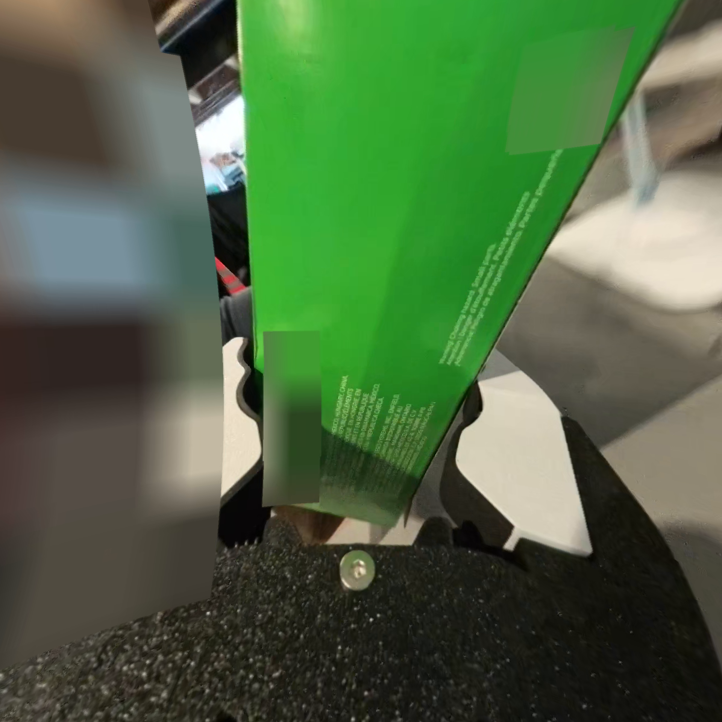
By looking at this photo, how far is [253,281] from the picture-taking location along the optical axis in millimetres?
82

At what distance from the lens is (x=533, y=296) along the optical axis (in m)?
0.377

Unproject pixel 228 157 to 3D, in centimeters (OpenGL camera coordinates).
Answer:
(-210.3, 322.4, -480.5)

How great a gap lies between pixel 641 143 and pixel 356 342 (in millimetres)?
476

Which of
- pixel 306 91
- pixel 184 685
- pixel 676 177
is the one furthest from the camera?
pixel 676 177

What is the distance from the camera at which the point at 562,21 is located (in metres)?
0.052

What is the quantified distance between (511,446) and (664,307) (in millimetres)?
324

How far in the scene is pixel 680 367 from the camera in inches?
9.26

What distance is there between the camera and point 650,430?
21.4 cm

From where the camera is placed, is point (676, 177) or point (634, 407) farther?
point (676, 177)

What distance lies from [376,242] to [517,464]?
6.3cm

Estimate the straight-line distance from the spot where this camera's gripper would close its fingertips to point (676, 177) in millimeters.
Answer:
570

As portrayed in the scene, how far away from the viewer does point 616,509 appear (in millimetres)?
62

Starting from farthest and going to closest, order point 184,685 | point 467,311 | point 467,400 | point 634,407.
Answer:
1. point 634,407
2. point 467,400
3. point 467,311
4. point 184,685

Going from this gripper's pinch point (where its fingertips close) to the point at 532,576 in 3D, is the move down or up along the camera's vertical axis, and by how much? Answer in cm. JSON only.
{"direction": "down", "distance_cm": 4.7}

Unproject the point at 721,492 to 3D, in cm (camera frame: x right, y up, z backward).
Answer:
(20.9, -7.6, -17.6)

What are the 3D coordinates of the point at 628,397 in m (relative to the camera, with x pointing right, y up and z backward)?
(0.209, -0.029, -0.237)

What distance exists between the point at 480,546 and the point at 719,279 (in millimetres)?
377

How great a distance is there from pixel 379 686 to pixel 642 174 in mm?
537

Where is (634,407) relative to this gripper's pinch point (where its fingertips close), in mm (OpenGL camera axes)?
(207, -45, -86)

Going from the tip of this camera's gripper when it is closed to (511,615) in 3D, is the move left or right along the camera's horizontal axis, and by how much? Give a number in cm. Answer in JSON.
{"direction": "right", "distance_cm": 2.2}

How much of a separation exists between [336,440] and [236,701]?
0.075 meters

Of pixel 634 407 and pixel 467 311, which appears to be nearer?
pixel 467 311

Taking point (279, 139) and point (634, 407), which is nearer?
point (279, 139)

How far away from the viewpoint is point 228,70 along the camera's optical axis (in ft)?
13.529

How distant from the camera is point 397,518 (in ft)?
0.446

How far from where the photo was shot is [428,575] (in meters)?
0.049
